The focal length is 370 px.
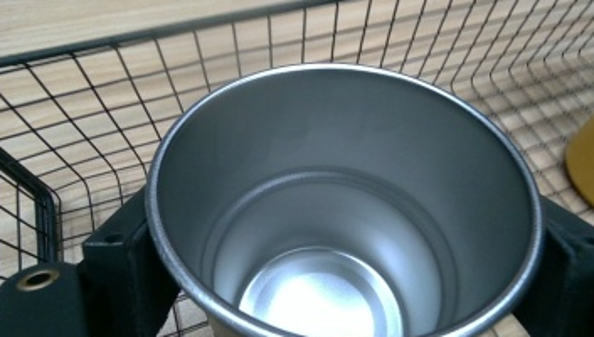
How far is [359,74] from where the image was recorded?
0.288 ft

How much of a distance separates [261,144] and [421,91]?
0.04 m

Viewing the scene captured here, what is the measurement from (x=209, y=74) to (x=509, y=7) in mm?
207

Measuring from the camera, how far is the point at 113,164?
176 millimetres

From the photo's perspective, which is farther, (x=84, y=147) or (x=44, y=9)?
(x=44, y=9)

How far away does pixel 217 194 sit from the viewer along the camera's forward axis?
9.2 cm

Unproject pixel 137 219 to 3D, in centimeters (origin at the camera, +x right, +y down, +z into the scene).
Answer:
(-3.0, 1.0, 6.8)

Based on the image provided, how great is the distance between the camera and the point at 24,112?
0.19 metres

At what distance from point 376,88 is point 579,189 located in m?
0.15

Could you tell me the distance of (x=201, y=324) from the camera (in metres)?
0.14

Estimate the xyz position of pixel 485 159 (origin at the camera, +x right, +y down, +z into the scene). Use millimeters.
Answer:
(41, -2, 79)

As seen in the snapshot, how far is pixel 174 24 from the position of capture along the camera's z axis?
11.9cm

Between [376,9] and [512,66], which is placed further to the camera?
[376,9]

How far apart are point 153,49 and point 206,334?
164mm

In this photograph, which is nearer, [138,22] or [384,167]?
[384,167]

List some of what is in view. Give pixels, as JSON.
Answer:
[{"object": "steel cup", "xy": [340, 223]}]

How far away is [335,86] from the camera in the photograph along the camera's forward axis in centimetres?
9.0

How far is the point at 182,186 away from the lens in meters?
0.08
